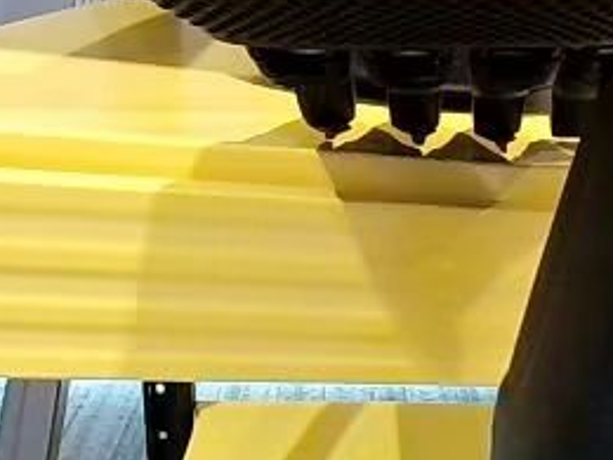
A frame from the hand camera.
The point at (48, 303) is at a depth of 16.2 centimetres.
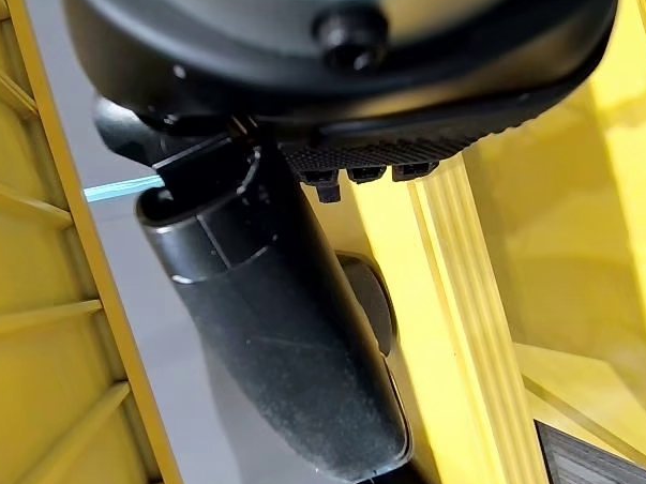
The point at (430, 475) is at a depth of 37.6 centimetres.
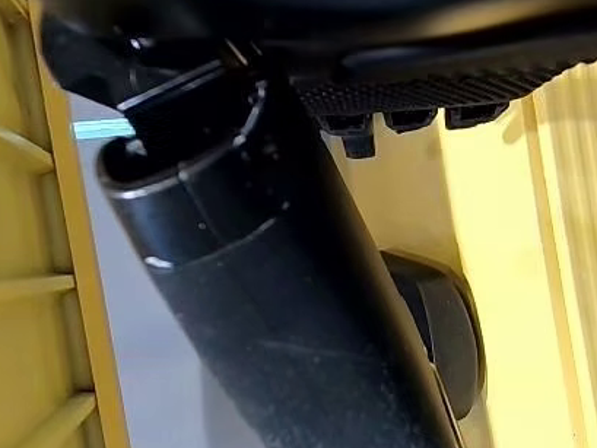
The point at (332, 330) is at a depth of 6.5 centimetres.
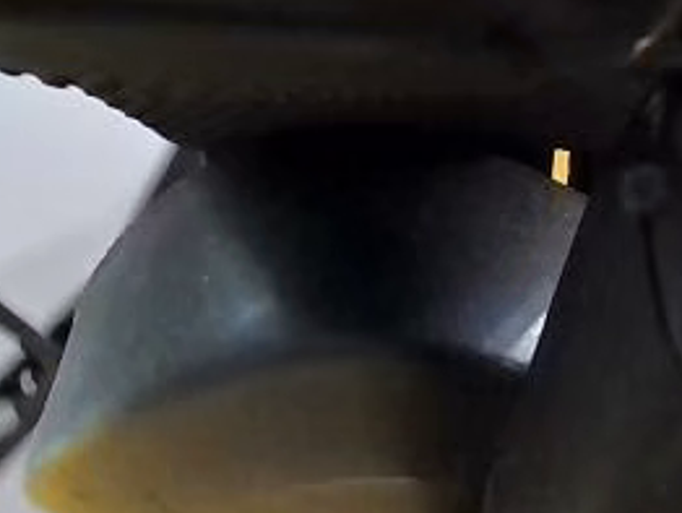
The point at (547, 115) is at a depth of 6.6 centimetres.
